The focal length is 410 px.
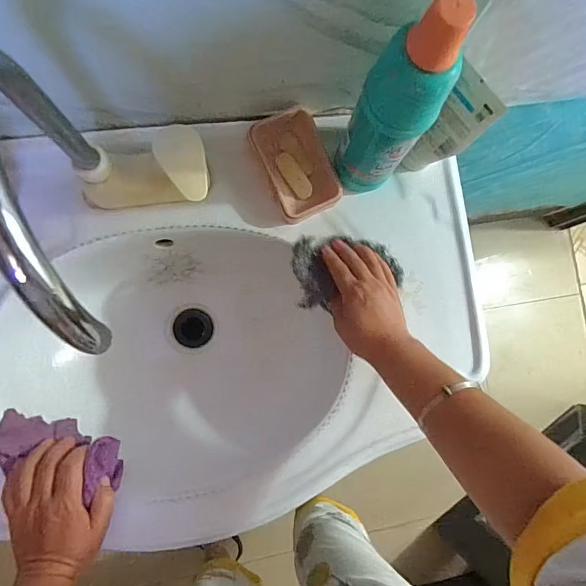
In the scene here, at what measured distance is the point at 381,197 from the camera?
1.752 ft

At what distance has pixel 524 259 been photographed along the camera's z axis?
1.335 m

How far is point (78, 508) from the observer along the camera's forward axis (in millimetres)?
420

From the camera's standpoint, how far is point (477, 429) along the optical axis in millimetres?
334

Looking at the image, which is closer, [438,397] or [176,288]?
[438,397]

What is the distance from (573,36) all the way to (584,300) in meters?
1.112

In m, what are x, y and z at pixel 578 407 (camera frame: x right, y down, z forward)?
(0.879, 0.353, 1.196)

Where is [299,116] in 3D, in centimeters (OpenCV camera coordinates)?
(0.9, -20.3, 48.4)

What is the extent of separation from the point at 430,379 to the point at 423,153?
10.95 inches

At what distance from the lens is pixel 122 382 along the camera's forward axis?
0.576 m

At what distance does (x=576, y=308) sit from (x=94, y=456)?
56.20 inches

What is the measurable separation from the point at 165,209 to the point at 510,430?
43.0 centimetres

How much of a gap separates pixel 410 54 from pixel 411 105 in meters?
0.039

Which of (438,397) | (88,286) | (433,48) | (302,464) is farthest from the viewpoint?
(88,286)

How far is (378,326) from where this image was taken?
430 mm

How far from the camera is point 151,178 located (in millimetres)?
476

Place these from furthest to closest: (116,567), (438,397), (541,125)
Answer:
(116,567) → (541,125) → (438,397)

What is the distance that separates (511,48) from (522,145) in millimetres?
321

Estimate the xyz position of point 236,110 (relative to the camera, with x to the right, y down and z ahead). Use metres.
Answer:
(-0.064, -0.210, 0.486)

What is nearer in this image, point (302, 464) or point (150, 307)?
point (302, 464)

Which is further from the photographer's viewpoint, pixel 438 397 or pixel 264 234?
pixel 264 234

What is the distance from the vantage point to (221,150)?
50.2 cm

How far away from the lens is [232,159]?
1.669 ft
